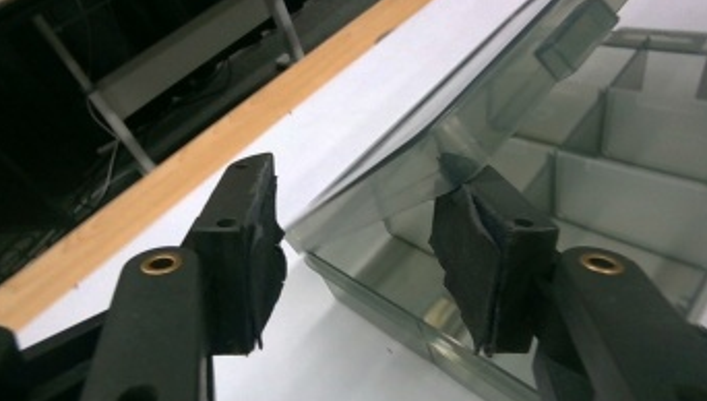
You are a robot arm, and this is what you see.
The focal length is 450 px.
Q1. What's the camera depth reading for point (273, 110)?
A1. 16.4 inches

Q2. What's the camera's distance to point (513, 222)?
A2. 2.8 inches

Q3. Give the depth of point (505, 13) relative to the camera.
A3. 14.9 inches

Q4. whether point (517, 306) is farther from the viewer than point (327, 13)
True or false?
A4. false

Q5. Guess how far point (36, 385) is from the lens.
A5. 2.2 inches

